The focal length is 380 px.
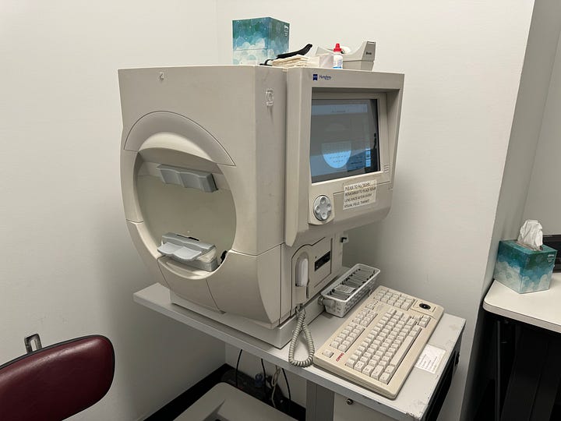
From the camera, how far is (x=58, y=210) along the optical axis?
4.10 feet

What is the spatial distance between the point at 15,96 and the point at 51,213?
36cm

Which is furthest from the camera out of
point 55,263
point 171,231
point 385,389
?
point 55,263

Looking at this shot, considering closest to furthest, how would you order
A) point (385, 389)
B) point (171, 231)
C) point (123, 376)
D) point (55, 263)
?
point (385, 389)
point (171, 231)
point (55, 263)
point (123, 376)

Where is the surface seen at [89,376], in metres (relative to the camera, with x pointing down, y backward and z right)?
(0.45, -1.04, -0.51)

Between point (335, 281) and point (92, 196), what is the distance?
877 millimetres

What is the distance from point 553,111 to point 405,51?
66 centimetres

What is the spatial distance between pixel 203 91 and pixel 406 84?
0.76 m

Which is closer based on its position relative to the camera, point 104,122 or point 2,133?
point 2,133

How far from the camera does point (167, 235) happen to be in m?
1.03

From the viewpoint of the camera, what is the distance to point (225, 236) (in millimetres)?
970

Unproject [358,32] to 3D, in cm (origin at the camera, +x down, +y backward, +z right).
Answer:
(-61, -131, 26)

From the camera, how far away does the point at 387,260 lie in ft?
4.70

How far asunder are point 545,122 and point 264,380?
168 cm

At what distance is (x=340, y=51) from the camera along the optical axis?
1.02 meters

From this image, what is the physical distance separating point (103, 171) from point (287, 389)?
4.28ft

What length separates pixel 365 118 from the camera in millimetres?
1006

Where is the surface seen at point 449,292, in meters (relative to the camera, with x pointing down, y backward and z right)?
(0.28, -1.32, 0.58)

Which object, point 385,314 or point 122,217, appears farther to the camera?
point 122,217

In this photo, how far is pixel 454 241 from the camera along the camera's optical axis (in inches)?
50.1

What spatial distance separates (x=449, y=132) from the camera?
121 cm

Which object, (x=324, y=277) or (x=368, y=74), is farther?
(x=324, y=277)

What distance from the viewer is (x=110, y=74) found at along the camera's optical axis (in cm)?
130
